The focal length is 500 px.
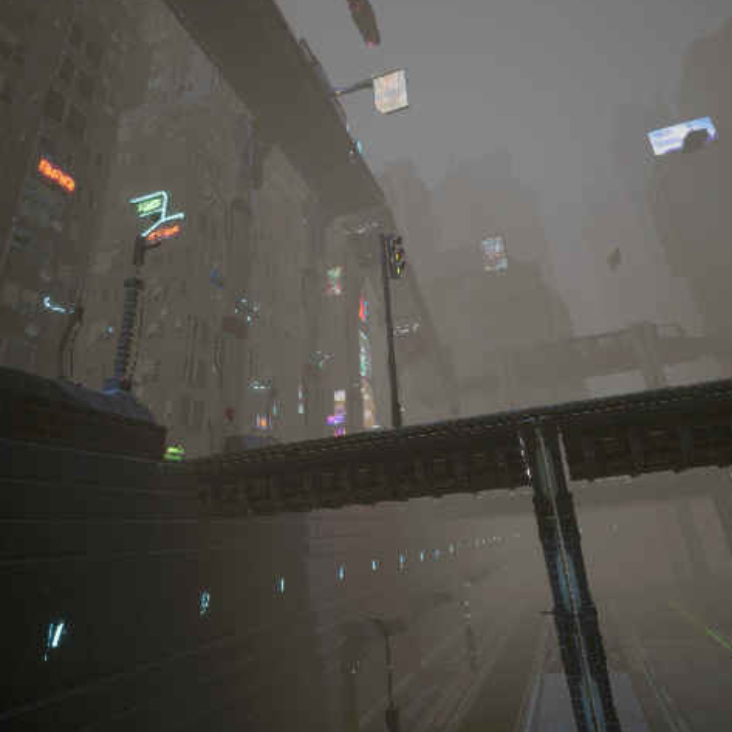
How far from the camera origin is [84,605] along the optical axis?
15.1 metres

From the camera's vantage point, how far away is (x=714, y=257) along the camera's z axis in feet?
230

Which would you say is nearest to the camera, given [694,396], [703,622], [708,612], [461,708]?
[694,396]

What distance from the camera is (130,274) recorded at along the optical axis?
37352mm

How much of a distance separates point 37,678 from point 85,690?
1.44 metres

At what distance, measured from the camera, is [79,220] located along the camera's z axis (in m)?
30.2

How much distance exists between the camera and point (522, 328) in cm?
7758

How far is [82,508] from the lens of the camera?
15.1 m

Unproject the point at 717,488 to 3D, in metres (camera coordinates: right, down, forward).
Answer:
(31.15, 10.58, 43.28)

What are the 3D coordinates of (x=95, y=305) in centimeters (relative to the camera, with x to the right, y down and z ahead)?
(-1960, -466, 3713)

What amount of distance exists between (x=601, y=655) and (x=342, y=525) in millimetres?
18992

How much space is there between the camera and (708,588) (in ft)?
194

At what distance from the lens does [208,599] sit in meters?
19.6

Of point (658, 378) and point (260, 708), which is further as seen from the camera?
point (658, 378)

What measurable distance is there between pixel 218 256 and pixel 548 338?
53818 millimetres

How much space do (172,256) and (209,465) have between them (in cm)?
2280

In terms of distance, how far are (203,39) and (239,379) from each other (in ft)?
70.2

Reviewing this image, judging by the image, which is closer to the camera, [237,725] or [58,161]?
[237,725]

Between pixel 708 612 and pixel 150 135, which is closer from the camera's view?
pixel 150 135

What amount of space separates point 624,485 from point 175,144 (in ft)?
163

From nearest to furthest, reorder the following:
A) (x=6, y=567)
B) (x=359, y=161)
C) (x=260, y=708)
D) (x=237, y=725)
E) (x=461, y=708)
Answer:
(x=6, y=567)
(x=237, y=725)
(x=260, y=708)
(x=461, y=708)
(x=359, y=161)

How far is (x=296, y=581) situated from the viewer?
84.5 ft

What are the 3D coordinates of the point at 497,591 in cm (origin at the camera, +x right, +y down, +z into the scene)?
(2081, 3459, 8025)
